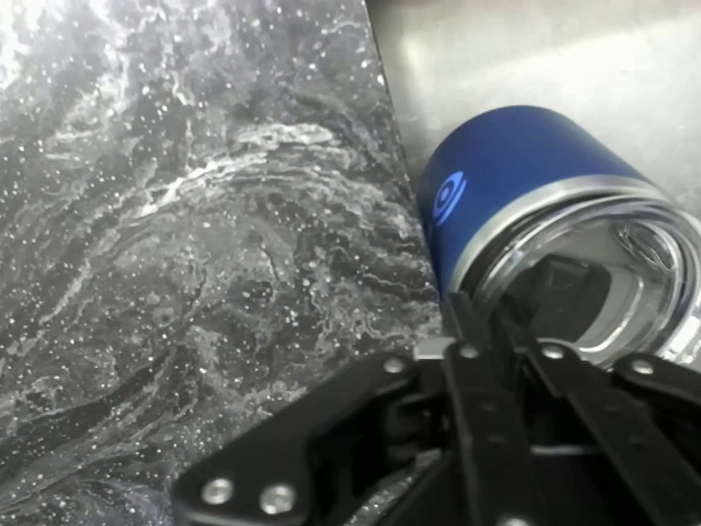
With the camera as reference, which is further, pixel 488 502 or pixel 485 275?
pixel 485 275

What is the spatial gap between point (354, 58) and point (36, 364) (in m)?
0.17

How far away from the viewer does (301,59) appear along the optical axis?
7.28 inches

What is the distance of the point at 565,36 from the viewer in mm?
298

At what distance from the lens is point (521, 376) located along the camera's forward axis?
0.13m

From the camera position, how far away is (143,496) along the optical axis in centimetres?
22.7

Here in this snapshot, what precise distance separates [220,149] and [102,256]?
0.06 meters

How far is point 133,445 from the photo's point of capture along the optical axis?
0.22m

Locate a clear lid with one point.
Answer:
(697, 295)

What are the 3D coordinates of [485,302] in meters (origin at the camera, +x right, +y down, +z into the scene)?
(0.041, 0.012, 0.159)

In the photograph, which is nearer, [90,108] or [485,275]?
[485,275]

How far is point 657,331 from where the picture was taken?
0.18 metres

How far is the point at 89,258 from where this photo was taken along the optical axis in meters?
0.21

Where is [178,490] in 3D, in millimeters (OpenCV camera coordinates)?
(-26, 35, 84)

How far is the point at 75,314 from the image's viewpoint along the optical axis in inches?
8.44

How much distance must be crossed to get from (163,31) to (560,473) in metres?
0.18

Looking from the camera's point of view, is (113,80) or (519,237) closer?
(519,237)

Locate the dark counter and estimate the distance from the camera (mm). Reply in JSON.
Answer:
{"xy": [175, 241], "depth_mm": 204}
